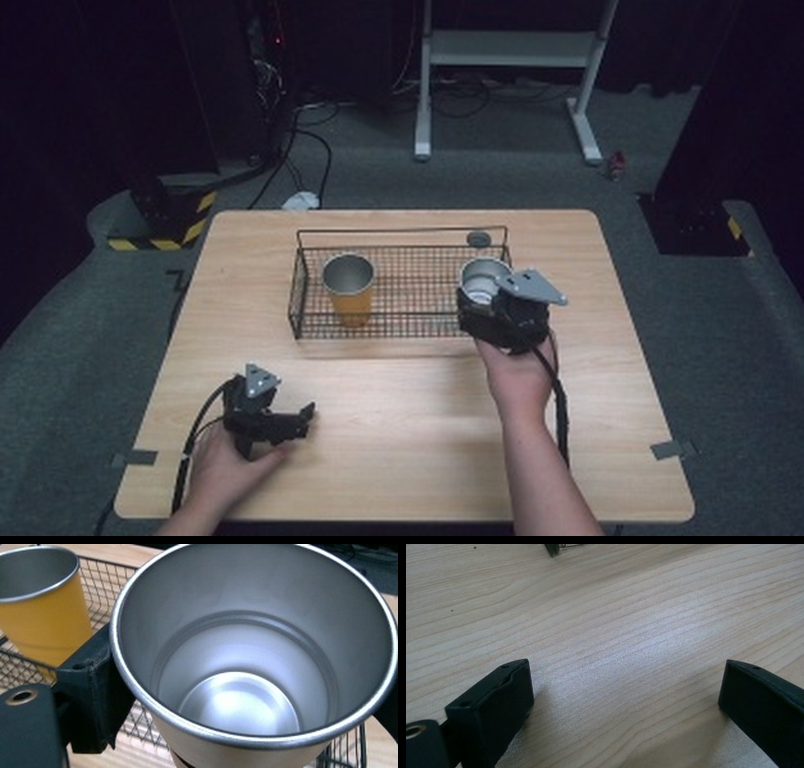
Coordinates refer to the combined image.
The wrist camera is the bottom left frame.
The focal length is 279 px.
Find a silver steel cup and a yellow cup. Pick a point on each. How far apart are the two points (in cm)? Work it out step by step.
Silver steel cup: pixel (253, 648), depth ≈ 11.8 cm
Yellow cup: pixel (34, 607), depth ≈ 20.9 cm
Offset in the image plane ≈ 15.7 cm
Depth offset = 20.9 − 11.8 = 9.1 cm
Distance = √(offset in the image plane² + depth offset²) = √(15.7² + 9.1²) = 18.1 cm
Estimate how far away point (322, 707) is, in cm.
9.7
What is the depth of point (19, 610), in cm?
20.6
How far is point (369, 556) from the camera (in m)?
1.797
